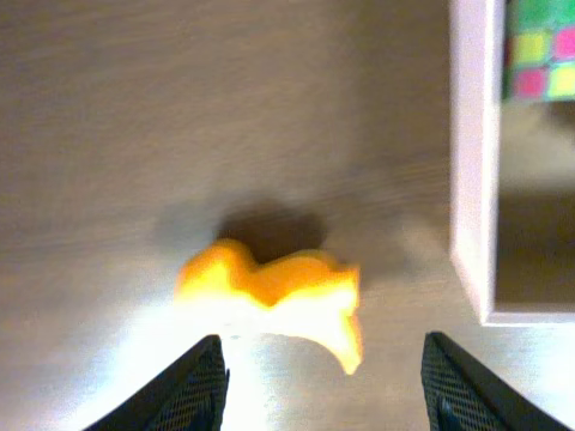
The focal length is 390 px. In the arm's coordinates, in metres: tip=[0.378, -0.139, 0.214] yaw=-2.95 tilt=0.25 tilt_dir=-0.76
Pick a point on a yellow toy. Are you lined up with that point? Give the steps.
Yellow toy: at (291, 297)
Going straight down, the gripper lands at: (369, 189)
Offset right in the picture ≈ -0.050 m
Offset up in the picture ≈ -0.071 m
Picture right, in the arm's axes = (cos(yaw), sin(yaw)) = (cos(-2.95), sin(-2.95)) = (-0.982, -0.190)
Picture up, in the arm's axes = (-sin(yaw), cos(yaw)) = (0.190, -0.982)
Move = offset right × picture right + offset up × picture up = -0.050 × (-0.982, -0.190) + (-0.071) × (0.190, -0.982) = (0.036, 0.079) m
Goal = tip + move = (0.378, -0.139) + (0.036, 0.079) = (0.414, -0.060) m
Length of the move = √(0.036² + 0.079²) = 0.087 m
Lined up (within 0.02 m)? 0.087 ≥ 0.02, so no
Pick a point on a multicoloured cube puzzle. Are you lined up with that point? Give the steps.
Multicoloured cube puzzle: at (568, 34)
Going straight down, the gripper lands at: (369, 189)
Offset right in the picture ≈ 0.107 m
Offset up in the picture ≈ 0.102 m
Picture right, in the arm's axes = (cos(yaw), sin(yaw)) = (cos(-2.95), sin(-2.95)) = (-0.982, -0.190)
Picture up, in the arm's axes = (-sin(yaw), cos(yaw)) = (0.190, -0.982)
Move = offset right × picture right + offset up × picture up = 0.107 × (-0.982, -0.190) + 0.102 × (0.190, -0.982) = (-0.086, -0.120) m
Goal = tip + move = (0.378, -0.139) + (-0.086, -0.120) = (0.292, -0.259) m
Length of the move = √((-0.086)² + (-0.120)²) = 0.148 m
Lined up (within 0.02 m)? 0.148 ≥ 0.02, so no
